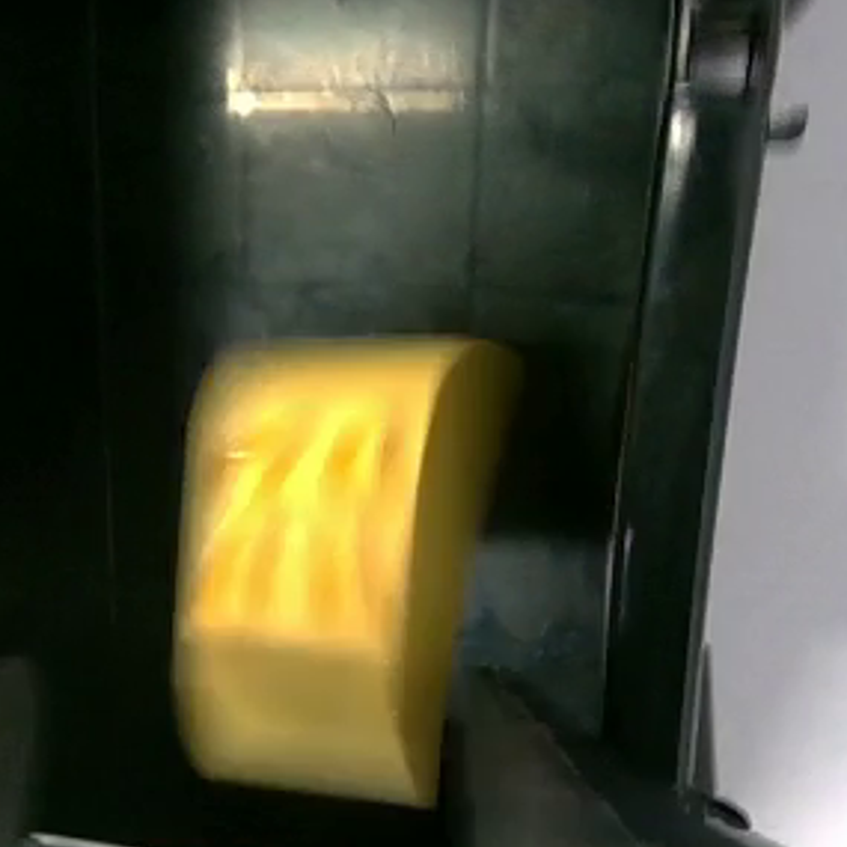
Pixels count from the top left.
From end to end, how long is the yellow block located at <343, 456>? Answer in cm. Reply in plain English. About 7.2 centimetres, I think.
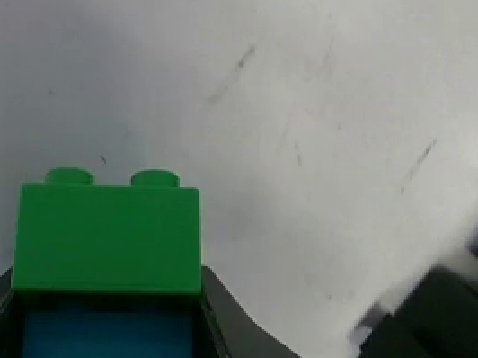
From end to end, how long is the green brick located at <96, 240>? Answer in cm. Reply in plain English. About 3.0 centimetres, I think.
